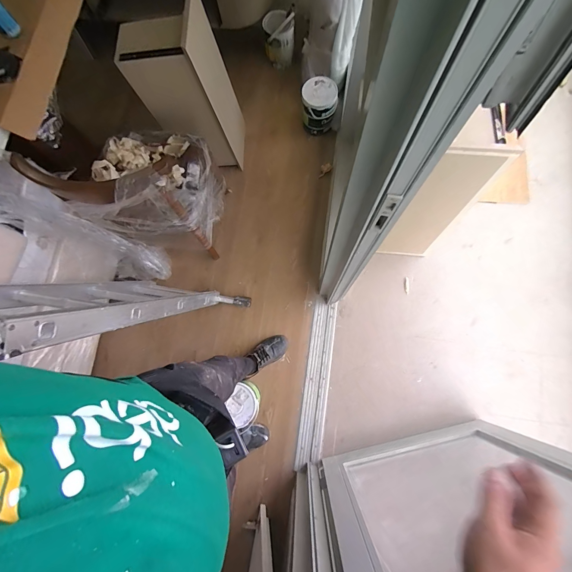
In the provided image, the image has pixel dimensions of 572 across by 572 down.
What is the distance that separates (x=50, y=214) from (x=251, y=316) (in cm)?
90.2

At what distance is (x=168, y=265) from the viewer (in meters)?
1.525

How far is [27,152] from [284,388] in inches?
52.42

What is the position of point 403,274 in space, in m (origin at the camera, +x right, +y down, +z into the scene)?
(0.597, -0.058, 1.573)

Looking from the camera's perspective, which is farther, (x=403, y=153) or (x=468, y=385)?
(x=468, y=385)

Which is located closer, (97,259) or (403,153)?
(403,153)

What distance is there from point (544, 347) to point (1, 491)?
6.084 feet

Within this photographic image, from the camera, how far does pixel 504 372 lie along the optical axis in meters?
1.431

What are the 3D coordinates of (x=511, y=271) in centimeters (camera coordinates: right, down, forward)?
(115.2, -7.2, 157.4)

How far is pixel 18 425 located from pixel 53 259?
120.1cm

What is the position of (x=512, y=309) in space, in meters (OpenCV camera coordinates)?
(1.109, 0.115, 1.512)

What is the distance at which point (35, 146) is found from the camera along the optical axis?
1011mm

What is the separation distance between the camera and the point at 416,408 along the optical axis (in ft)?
4.787

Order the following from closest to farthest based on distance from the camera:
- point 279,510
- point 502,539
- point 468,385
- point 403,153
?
point 502,539 → point 403,153 → point 279,510 → point 468,385

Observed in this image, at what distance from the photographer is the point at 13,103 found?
3.119 ft

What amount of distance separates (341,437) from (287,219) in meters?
1.115

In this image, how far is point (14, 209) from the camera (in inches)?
36.98

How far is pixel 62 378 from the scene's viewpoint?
0.806 ft

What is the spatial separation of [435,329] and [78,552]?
158.5cm

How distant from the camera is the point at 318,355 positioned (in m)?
1.488

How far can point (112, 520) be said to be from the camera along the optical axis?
201 millimetres

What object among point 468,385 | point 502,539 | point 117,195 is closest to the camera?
point 502,539

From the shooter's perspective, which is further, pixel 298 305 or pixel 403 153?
pixel 298 305
